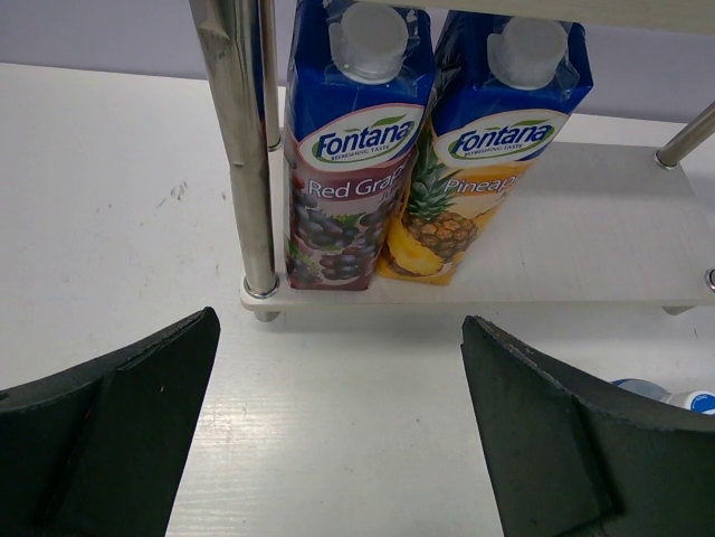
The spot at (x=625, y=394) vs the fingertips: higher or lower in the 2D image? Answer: Lower.
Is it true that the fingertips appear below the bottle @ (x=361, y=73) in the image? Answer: Yes.
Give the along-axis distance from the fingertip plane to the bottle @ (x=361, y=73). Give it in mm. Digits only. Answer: 106
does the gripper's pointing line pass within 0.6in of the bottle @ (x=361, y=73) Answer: No.
